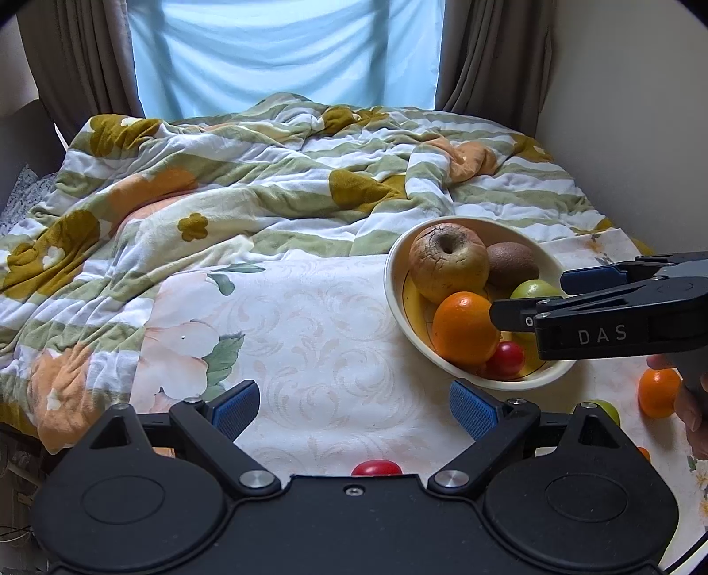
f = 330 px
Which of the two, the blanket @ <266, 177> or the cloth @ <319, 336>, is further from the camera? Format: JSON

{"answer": "blanket"}

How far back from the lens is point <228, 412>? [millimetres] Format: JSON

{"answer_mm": 113}

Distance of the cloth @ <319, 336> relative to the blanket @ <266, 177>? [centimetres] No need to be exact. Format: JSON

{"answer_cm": 57}

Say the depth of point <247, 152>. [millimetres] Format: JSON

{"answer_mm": 746}

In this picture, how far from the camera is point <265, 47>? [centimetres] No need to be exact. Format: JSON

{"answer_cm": 98}

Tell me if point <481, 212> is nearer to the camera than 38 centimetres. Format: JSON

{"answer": false}

